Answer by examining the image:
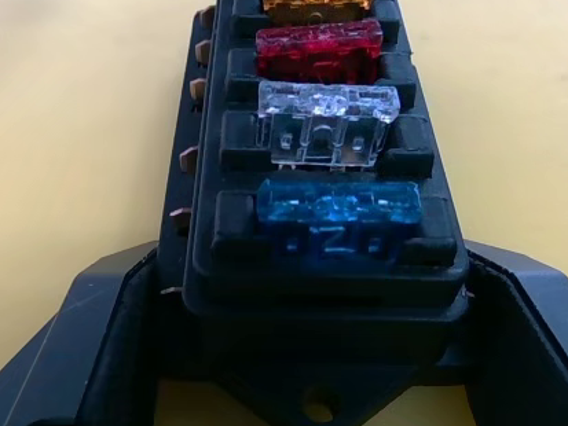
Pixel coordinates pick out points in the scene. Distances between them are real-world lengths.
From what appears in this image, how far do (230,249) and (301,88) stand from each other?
0.031 metres

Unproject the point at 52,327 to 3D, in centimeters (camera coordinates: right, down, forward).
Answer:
(-2.8, 1.4, 6.4)

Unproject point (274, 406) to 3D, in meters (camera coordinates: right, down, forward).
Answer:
(-0.001, 0.027, 0.075)

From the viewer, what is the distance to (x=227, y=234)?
7.0cm

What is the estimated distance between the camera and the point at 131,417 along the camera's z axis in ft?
0.232

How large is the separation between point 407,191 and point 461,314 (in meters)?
0.018

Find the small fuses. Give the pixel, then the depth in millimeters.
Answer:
(325, 94), 85 millimeters

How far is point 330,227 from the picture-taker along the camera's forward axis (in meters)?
0.071

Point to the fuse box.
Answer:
[314,180]

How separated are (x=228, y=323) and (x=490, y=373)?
3.8 centimetres

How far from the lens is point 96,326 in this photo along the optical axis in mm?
64

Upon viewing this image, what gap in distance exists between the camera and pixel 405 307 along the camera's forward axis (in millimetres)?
75

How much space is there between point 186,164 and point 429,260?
51 millimetres

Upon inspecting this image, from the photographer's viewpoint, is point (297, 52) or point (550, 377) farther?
point (297, 52)

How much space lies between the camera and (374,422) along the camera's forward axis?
0.289ft

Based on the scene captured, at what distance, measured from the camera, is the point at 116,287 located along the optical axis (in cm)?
7.1

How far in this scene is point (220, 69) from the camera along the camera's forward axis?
4.16 inches

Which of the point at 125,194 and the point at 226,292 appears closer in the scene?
the point at 226,292
